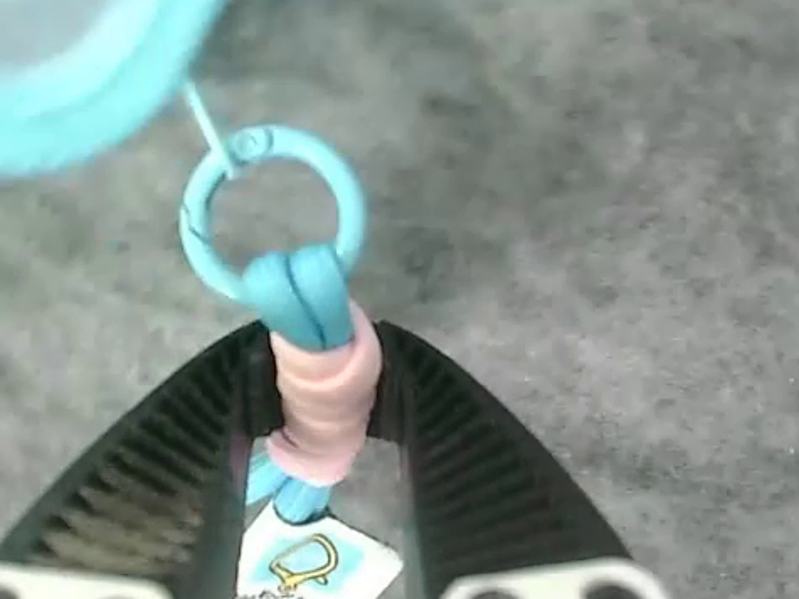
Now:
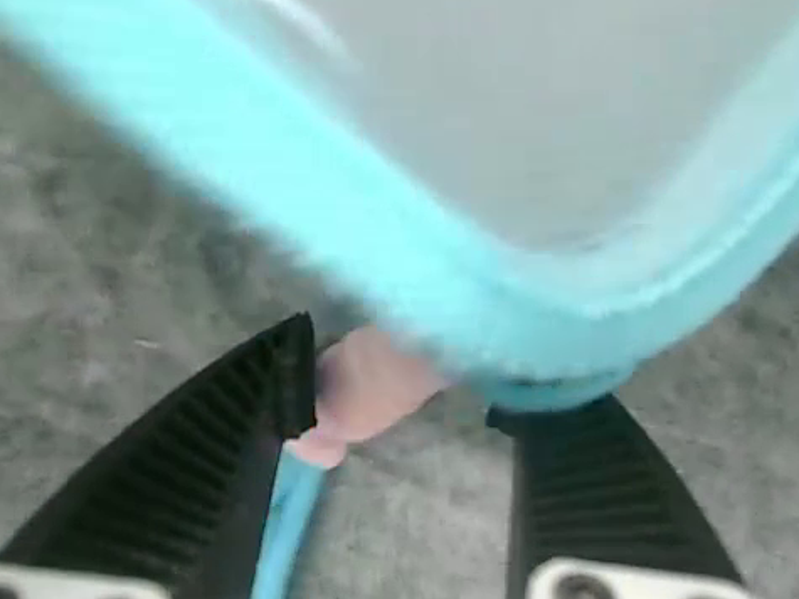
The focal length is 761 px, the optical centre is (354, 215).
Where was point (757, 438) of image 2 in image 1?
[459, 212]
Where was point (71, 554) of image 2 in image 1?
on the gripper
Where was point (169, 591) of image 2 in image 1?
on the gripper
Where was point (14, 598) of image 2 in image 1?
on the gripper
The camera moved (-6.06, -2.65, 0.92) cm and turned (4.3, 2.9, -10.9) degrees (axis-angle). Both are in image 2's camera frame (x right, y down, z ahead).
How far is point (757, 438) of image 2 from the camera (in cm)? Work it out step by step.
Match in image 1: (459, 212)
Lens distortion: small
Corrected for the turn = (459, 212) rotated by (-4.3, -2.9, 10.9) degrees = (414, 285)
Shift in x = 414 − 757 = -343 px
Pixels from centre = 414 − 354 = 60 px
Depth = (focal length × move right − pixels from centre × move ahead) ÷ shift = (761 × (-6.06) − 60 × 0.92) ÷ (-343) = (-4611.66 − 55.2) ÷ (-343) = -4666.86 ÷ (-343) = 13.6 cm
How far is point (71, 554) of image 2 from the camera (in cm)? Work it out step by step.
Match in image 1: it moves with the camera, so can't triangulate
Depth ≈ 8.0 cm
